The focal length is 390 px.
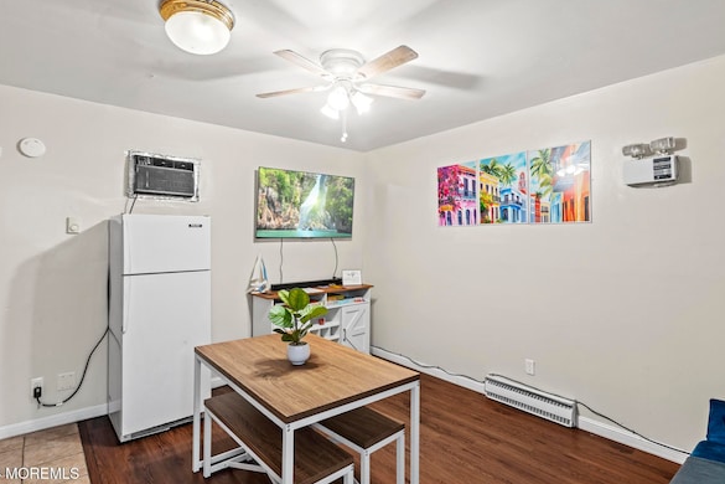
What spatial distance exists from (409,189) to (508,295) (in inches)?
60.6

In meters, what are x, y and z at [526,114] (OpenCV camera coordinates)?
(1.34, -1.05, 3.20)

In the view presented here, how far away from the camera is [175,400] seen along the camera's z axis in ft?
9.34

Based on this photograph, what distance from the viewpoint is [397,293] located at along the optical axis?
438 centimetres

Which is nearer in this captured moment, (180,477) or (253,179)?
(180,477)

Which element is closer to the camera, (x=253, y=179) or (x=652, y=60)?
(x=652, y=60)

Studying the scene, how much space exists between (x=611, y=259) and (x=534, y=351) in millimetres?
934

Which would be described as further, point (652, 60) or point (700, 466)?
point (652, 60)

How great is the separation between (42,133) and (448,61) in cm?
289

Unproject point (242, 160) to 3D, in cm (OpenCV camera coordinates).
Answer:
(-118, -80, 376)

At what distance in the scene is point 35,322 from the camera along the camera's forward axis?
109 inches

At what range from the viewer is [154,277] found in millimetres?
2740

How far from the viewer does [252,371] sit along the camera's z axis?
1908mm

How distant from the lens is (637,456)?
8.37ft

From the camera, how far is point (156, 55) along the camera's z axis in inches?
86.4

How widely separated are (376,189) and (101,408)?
3356mm

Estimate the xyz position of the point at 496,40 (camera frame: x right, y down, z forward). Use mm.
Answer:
(713, -1076, 2063)

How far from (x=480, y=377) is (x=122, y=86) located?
369 centimetres

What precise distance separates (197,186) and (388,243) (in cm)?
212

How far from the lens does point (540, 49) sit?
2.17 metres

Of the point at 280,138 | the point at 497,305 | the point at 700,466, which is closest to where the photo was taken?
the point at 700,466

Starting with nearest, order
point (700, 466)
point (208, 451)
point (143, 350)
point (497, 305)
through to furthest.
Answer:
point (700, 466) < point (208, 451) < point (143, 350) < point (497, 305)

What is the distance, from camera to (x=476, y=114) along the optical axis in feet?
10.9
